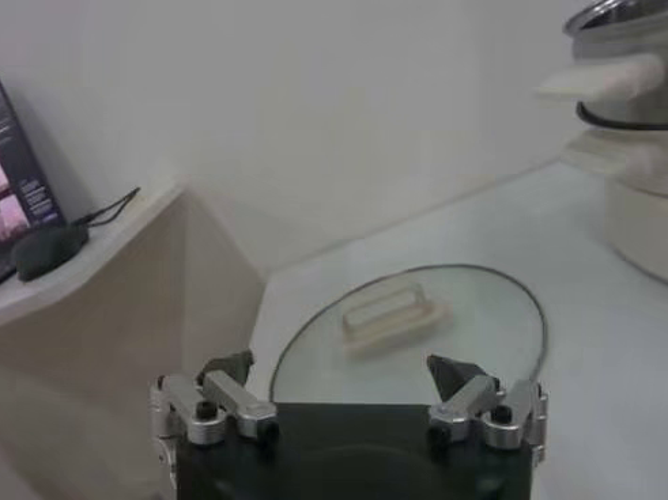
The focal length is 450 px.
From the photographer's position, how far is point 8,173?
25.76 inches

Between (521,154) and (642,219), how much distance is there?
347mm

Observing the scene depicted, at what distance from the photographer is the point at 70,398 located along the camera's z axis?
87.6cm

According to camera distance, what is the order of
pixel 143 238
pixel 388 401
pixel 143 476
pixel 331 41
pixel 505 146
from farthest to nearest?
pixel 143 476 → pixel 143 238 → pixel 505 146 → pixel 331 41 → pixel 388 401

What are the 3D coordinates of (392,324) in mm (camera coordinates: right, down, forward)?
(56, 71, 431)

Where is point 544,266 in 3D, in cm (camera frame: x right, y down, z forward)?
(22.1, 1.8, 47.3)

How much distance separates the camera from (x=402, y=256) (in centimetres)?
62.3

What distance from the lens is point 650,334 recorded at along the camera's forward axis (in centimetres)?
34.6

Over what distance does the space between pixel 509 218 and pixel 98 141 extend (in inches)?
24.39

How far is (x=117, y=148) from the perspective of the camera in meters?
0.693

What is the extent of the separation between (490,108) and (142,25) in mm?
514

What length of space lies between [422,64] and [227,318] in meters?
0.529

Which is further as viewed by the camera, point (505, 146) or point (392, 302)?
point (505, 146)

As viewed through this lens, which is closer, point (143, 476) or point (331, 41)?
point (331, 41)

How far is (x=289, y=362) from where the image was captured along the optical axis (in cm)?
50.7

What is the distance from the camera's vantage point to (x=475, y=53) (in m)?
0.633

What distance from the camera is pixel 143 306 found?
797 mm
